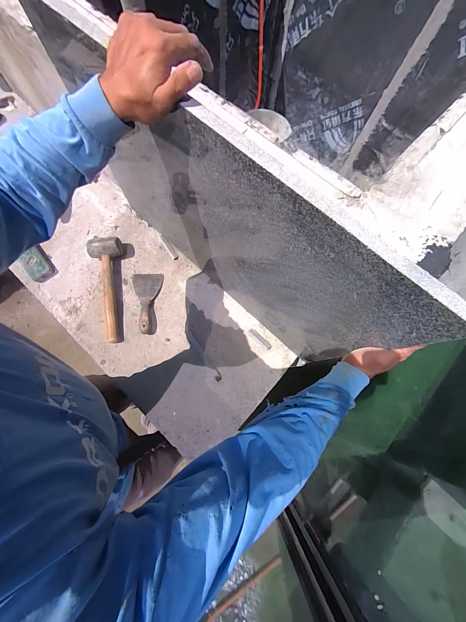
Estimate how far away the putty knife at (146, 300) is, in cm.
72.5
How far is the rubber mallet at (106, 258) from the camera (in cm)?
71.7
